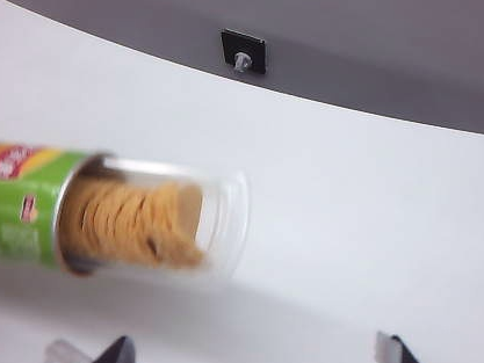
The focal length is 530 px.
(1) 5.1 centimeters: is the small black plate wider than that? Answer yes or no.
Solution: Yes
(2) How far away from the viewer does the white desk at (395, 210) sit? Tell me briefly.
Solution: Approximately 45.9 centimeters.
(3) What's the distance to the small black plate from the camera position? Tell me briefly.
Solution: Around 103.5 centimeters.
